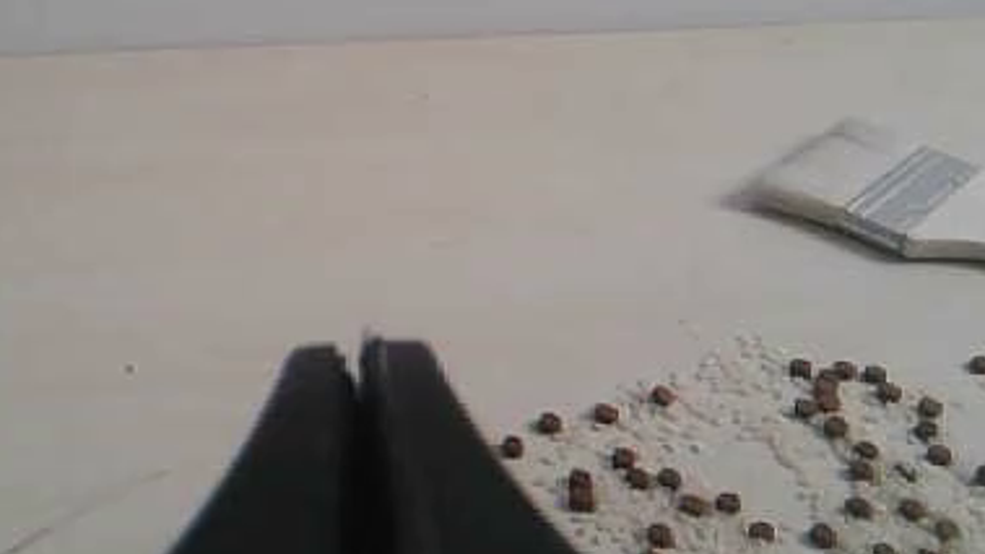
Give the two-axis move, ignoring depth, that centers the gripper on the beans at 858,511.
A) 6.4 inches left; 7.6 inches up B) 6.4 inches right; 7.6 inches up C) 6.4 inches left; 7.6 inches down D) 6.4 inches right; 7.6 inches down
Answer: D) 6.4 inches right; 7.6 inches down
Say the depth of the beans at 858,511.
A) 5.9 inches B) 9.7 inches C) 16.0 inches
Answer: C) 16.0 inches
